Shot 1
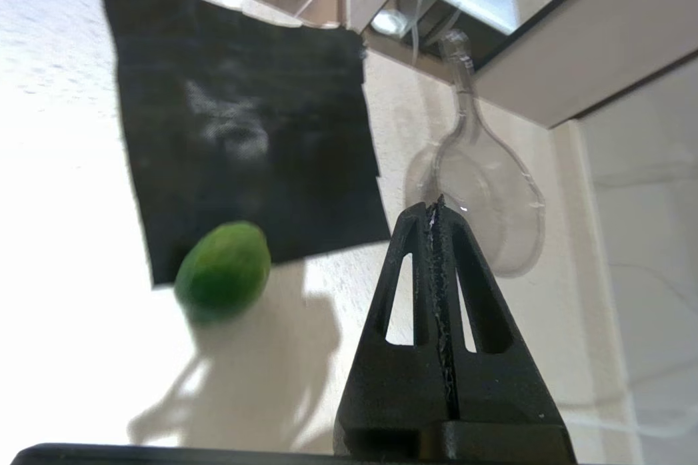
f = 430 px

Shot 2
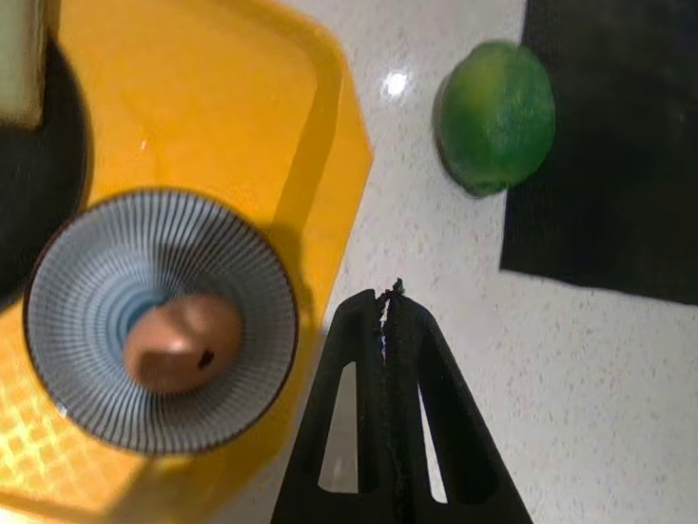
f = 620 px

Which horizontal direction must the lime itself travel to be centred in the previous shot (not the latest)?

right

